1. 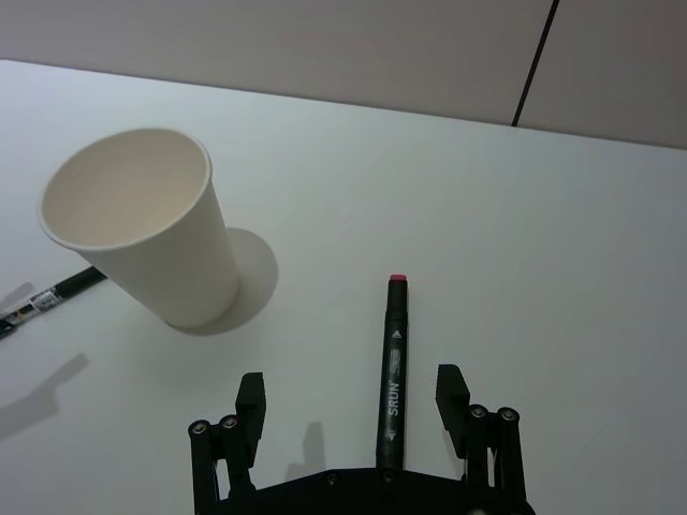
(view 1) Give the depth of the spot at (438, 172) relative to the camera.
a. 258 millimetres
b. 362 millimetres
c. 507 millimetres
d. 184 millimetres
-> b. 362 millimetres
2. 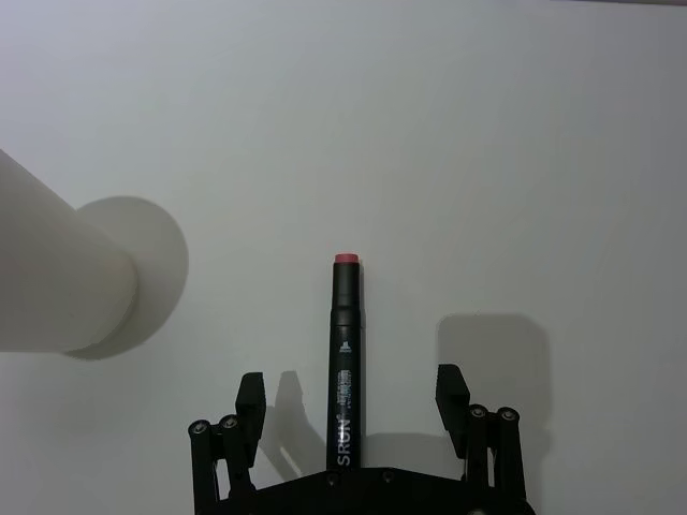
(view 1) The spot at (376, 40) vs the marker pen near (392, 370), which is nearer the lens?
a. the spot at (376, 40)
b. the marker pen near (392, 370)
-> b. the marker pen near (392, 370)
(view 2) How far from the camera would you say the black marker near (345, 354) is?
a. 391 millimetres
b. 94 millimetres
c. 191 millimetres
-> c. 191 millimetres
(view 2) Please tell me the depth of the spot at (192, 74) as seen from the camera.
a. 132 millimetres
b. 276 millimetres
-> b. 276 millimetres
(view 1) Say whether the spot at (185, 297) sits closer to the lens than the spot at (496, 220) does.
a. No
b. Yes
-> b. Yes
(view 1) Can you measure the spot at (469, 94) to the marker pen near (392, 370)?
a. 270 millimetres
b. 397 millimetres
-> a. 270 millimetres
